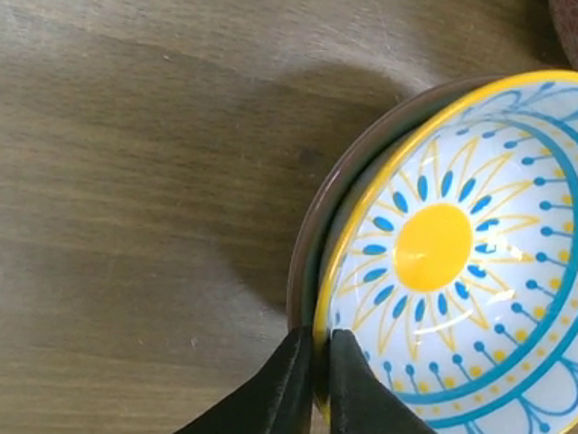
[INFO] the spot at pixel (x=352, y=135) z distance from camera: 8 in
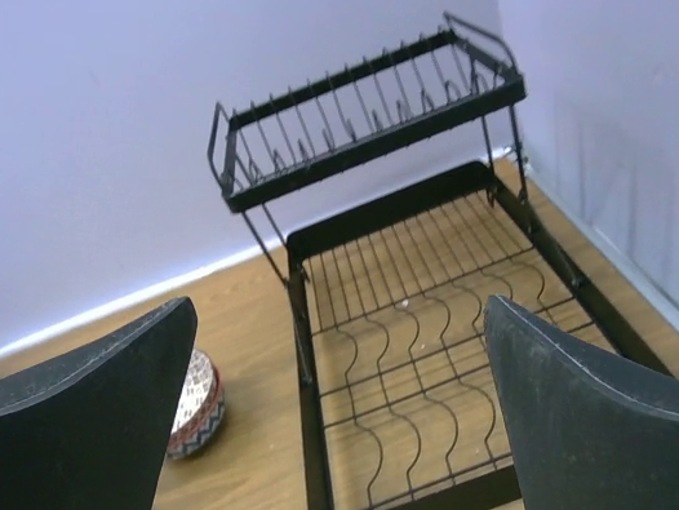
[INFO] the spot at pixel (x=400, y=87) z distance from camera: 28 in
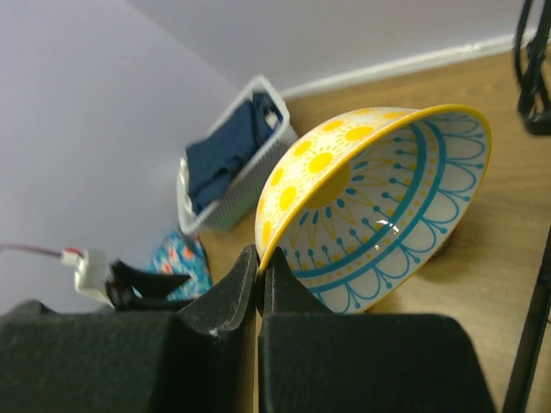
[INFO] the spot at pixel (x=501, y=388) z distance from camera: 13 in
